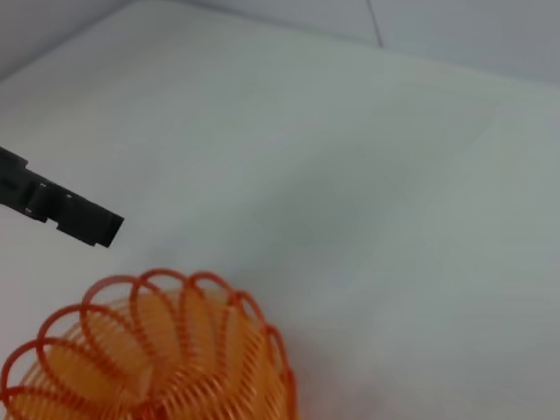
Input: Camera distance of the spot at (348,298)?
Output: 42.6 cm
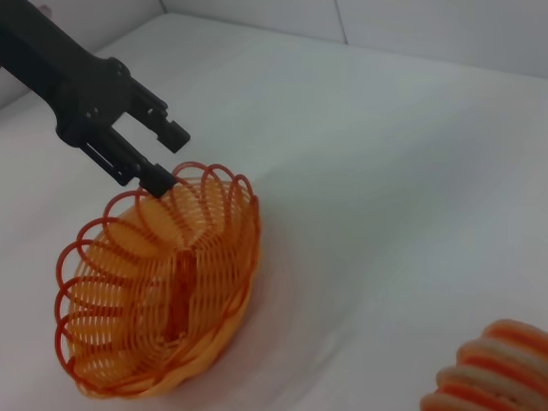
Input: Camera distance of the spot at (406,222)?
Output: 39.5 cm
